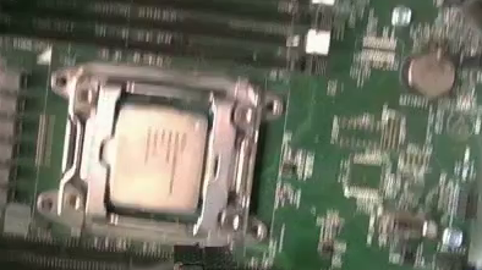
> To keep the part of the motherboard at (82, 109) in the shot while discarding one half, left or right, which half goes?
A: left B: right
B: right
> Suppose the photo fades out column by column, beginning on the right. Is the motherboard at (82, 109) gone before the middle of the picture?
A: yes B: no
B: no
